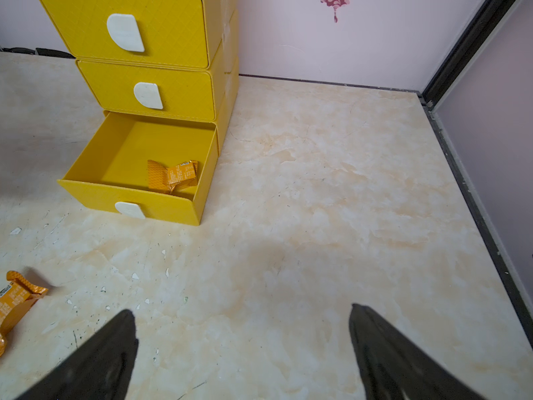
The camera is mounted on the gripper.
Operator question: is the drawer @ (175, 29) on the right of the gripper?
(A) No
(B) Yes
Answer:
A
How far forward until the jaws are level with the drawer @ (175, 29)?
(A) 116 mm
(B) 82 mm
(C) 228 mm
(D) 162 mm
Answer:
C
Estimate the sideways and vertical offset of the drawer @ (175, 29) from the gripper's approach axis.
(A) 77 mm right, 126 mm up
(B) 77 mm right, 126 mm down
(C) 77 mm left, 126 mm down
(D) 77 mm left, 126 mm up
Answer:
D
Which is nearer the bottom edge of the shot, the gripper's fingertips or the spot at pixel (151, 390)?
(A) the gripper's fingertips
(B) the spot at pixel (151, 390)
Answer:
B
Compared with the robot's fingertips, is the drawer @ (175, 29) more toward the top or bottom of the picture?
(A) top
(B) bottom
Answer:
A
